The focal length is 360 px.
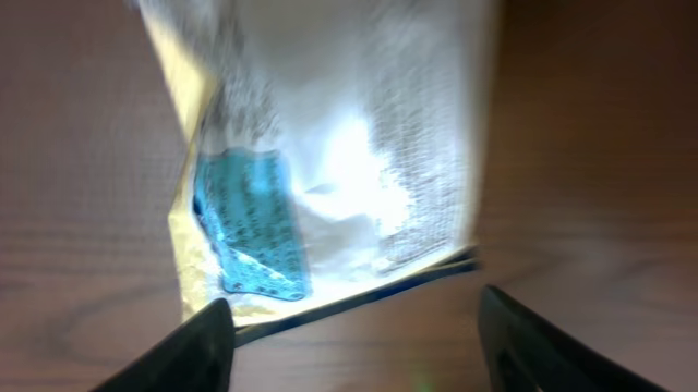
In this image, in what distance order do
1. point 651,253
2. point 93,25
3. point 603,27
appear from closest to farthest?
point 93,25, point 603,27, point 651,253

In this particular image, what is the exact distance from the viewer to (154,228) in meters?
0.156

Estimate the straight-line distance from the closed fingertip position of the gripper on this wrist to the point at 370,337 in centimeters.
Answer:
13.3

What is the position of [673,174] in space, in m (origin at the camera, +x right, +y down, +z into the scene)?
(0.173, -0.011, 0.185)

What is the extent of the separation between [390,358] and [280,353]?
0.072 m

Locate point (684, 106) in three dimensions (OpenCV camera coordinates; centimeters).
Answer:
(15.8, -4.1, 16.4)

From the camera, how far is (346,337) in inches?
8.38

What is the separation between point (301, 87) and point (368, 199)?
4.6cm

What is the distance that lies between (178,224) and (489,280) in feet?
0.557

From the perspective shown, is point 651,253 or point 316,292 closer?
point 316,292

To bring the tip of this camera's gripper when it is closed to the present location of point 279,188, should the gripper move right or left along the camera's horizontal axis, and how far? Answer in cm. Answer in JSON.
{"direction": "left", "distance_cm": 2.1}

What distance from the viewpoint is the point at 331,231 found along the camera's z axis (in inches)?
4.88

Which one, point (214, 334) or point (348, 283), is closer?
point (214, 334)

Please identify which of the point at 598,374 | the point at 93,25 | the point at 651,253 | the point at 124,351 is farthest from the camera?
the point at 651,253

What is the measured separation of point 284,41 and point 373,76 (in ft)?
0.093

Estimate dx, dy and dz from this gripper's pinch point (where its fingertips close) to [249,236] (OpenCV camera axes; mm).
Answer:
(-31, -21, 20)

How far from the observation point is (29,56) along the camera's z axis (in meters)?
0.116

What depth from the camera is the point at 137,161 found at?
140 millimetres

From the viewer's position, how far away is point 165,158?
0.141m

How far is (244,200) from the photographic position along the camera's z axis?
0.363ft

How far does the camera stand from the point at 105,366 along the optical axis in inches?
7.71

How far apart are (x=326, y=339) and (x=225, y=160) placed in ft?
0.483

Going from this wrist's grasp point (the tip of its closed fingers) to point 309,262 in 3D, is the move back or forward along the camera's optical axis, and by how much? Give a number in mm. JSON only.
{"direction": "forward", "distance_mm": 30}

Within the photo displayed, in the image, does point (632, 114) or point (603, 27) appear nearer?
point (603, 27)

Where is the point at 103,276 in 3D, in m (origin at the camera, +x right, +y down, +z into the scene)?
(-0.114, 0.038, 0.165)

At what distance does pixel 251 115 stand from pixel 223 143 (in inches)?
0.52

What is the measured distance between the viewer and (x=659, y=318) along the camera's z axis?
25.3cm
